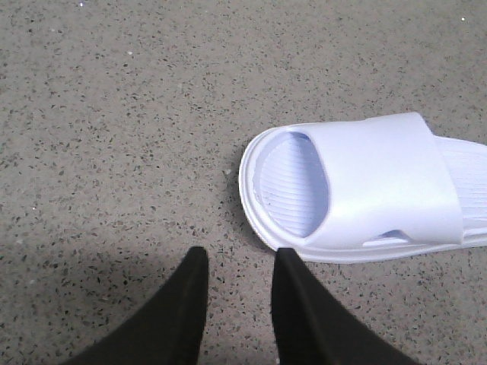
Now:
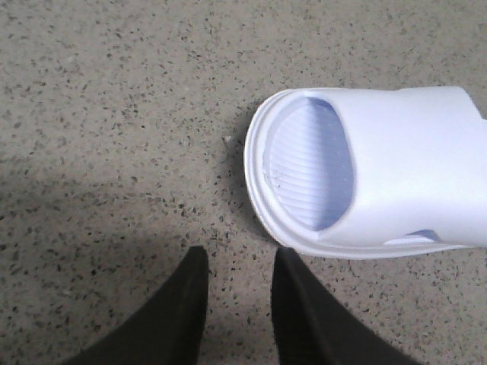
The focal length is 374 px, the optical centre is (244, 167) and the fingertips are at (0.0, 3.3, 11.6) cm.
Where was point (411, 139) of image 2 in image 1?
[375, 157]
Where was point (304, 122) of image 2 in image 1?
[289, 152]
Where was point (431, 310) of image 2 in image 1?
[419, 306]
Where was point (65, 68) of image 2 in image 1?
[95, 127]
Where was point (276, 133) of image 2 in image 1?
[264, 162]
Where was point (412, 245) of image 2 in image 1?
[390, 247]
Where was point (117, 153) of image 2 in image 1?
[139, 189]
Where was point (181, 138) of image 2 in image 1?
[189, 174]
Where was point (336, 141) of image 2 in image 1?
[318, 166]
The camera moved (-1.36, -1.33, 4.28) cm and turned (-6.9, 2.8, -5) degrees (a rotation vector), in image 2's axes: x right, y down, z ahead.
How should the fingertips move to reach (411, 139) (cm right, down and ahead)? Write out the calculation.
Match in image 1: (375, 157)
Lens distortion: small
Without the rotation = (375, 157) rotated by (6.9, -2.8, 5) degrees = (358, 123)
Parallax in x = 358 − 411 = -53 px
Pixels from centre = 358 − 244 = 114 px
Depth = (focal length × move right − pixels from centre × move ahead) ÷ parallax = (374 × (-1.36) − 114 × 4.28) ÷ (-53) = (-508.64 − 487.92) ÷ (-53) = -996.56 ÷ (-53) = 18.8 cm
Right of the camera = (x − centre x) × depth ÷ focal length = (411 − 244) × 18.8 ÷ 374 = 8.4 cm
Down from the camera = (y − centre y) × depth ÷ focal length = (139 − 167) × 18.8 ÷ 374 = -1.4 cm
From the fingertips = (right, down, depth) − fingertips = (8.4, -1.4, 18.8) − (0.0, 3.3, 11.6) = (8.4, -4.7, 7.2) cm
Between the fingers? no
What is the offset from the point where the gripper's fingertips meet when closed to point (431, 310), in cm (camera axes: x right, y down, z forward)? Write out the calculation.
Match in image 1: (419, 306)
Lens distortion: small
Without the rotation = (419, 306) rotated by (6.9, -2.8, 5) degrees = (381, 267)
Parallax in x = 381 − 431 = -50 px
Pixels from centre = 381 − 244 = 137 px
Depth = (focal length × move right − pixels from centre × move ahead) ÷ parallax = (374 × (-1.36) − 137 × 4.28) ÷ (-50) = (-508.64 − 586.36) ÷ (-50) = -1095 ÷ (-50) = 21.9 cm
Right of the camera = (x − centre x) × depth ÷ focal length = (431 − 244) × 21.9 ÷ 374 = 10.9 cm
Down from the camera = (y − centre y) × depth ÷ focal length = (310 − 167) × 21.9 ÷ 374 = 8.4 cm
From the fingertips = (right, down, depth) − fingertips = (10.9, 8.4, 21.9) − (0.0, 3.3, 11.6) = (10.9, 5.1, 10.3) cm
Between the fingers? no
